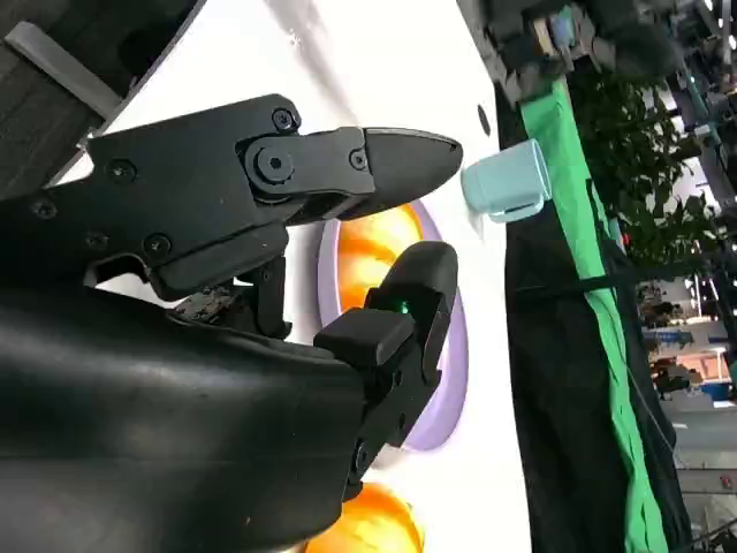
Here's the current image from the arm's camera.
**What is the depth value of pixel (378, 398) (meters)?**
0.097 m

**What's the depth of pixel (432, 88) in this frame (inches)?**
20.2 in

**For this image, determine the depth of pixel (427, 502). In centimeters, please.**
33.0 cm

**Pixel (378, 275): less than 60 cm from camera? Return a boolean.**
true

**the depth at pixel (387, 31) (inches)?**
17.3 in

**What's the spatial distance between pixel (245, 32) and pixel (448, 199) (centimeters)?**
27.8 cm

